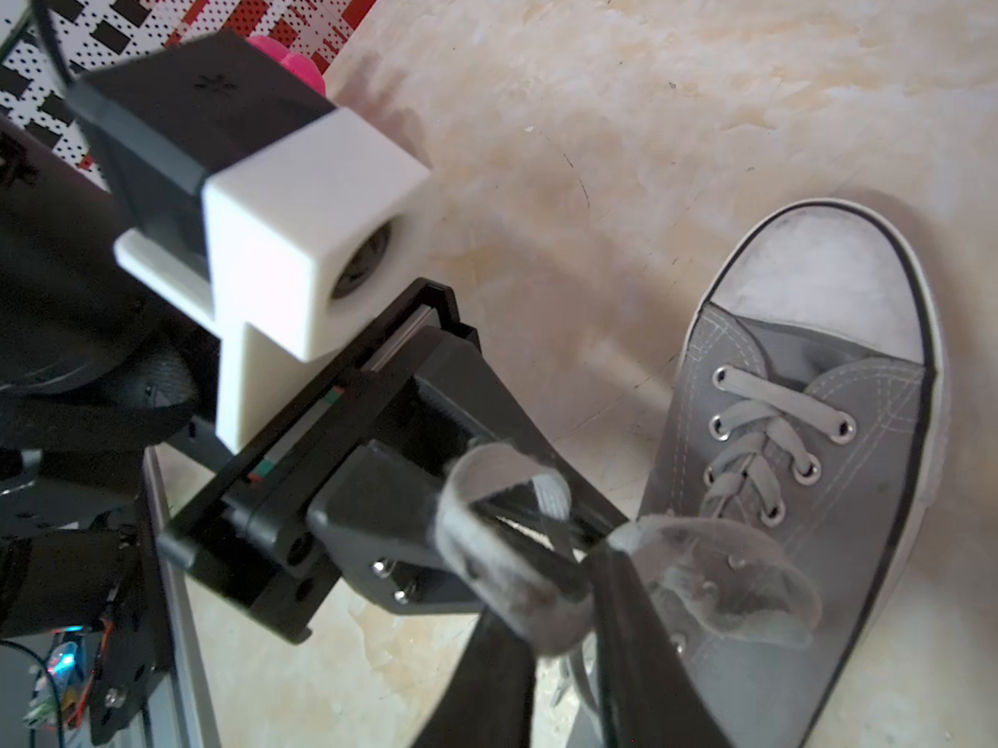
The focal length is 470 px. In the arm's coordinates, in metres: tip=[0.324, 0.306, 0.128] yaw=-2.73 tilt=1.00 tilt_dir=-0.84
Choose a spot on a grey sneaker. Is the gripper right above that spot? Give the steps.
Grey sneaker: at (803, 437)
Going straight down, the gripper lands at: (685, 584)
Offset right in the image ~ 0.051 m
Offset up in the image ~ 0.040 m
Image right, in the arm's axes = (cos(yaw), sin(yaw)) = (cos(-2.73), sin(-2.73)) = (-0.916, -0.400)
Image up, in the arm's axes = (-sin(yaw), cos(yaw)) = (0.400, -0.916)
Move = offset right * image right + offset up * image up = 0.051 * (-0.916, -0.400) + 0.040 * (0.400, -0.916) = (-0.031, -0.057) m
New position = tip + move = (0.324, 0.306) + (-0.031, -0.057) = (0.293, 0.249) m
Length of the move = sqrt((-0.031)**2 + (-0.057)**2) = 0.065 m
Lined up (within 0.02 m)? 0.065 >= 0.02, so no
